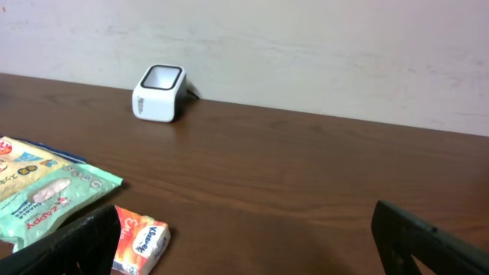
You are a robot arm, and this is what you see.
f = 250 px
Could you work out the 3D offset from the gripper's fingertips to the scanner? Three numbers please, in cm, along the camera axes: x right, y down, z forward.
(-15.4, -11.5, 36.6)
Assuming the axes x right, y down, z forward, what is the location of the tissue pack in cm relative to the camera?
(-9.8, 10.2, 24.1)
